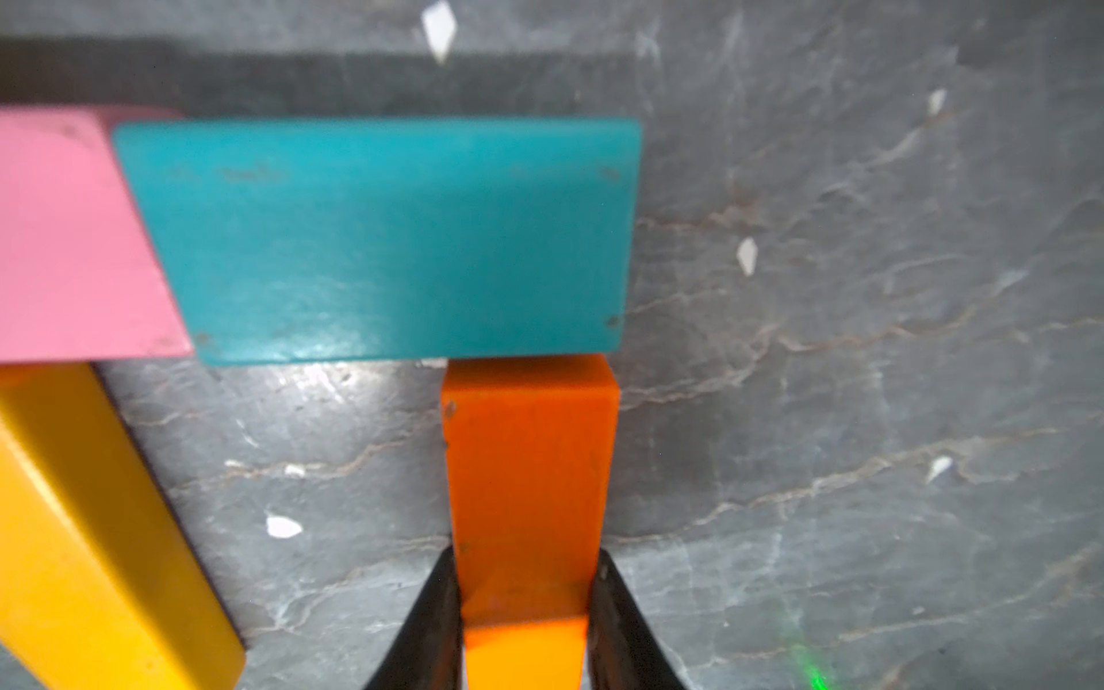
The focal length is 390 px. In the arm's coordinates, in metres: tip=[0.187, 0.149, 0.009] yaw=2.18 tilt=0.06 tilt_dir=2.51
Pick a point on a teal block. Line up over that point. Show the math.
Teal block: at (342, 238)
Spot straight below the gripper: (537, 566)
Gap right in the image ≈ -0.026 m
Gap up in the image ≈ 0.077 m
Image right, in the arm's axes = (cos(yaw), sin(yaw)) = (cos(2.18), sin(2.18)) = (-0.572, 0.820)
Image up, in the arm's axes = (-sin(yaw), cos(yaw)) = (-0.820, -0.572)
Move = gap right · image right + gap up · image up = -0.026 · (-0.572, 0.820) + 0.077 · (-0.820, -0.572) = (-0.048, -0.065) m
Goal = tip + move = (0.187, 0.149) + (-0.048, -0.065) = (0.139, 0.084) m
Distance to move = √((-0.048)² + (-0.065)²) = 0.081 m
Already lined up (within 0.02 m)? 0.081 ≥ 0.02, so no
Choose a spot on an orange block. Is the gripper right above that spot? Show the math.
Orange block: at (531, 410)
Spot straight below the gripper: (537, 566)
Gap right in the image ≈ -0.002 m
Gap up in the image ≈ 0.050 m
Image right, in the arm's axes = (cos(yaw), sin(yaw)) = (cos(2.18), sin(2.18)) = (-0.572, 0.820)
Image up, in the arm's axes = (-sin(yaw), cos(yaw)) = (-0.820, -0.572)
Move = gap right · image right + gap up · image up = -0.002 · (-0.572, 0.820) + 0.050 · (-0.820, -0.572) = (-0.040, -0.030) m
Goal = tip + move = (0.187, 0.149) + (-0.040, -0.030) = (0.147, 0.119) m
Distance to move = √((-0.040)² + (-0.030)²) = 0.050 m
Lined up (within 0.02 m)? 0.050 ≥ 0.02, so no
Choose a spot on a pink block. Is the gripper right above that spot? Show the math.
Pink block: at (86, 298)
Spot straight below the gripper: (537, 566)
Gap right in the image ≈ -0.060 m
Gap up in the image ≈ 0.070 m
Image right, in the arm's axes = (cos(yaw), sin(yaw)) = (cos(2.18), sin(2.18)) = (-0.572, 0.820)
Image up, in the arm's axes = (-sin(yaw), cos(yaw)) = (-0.820, -0.572)
Move = gap right · image right + gap up · image up = -0.060 · (-0.572, 0.820) + 0.070 · (-0.820, -0.572) = (-0.023, -0.089) m
Goal = tip + move = (0.187, 0.149) + (-0.023, -0.089) = (0.164, 0.060) m
Distance to move = √((-0.023)² + (-0.089)²) = 0.092 m
Lined up (within 0.02 m)? 0.092 ≥ 0.02, so no
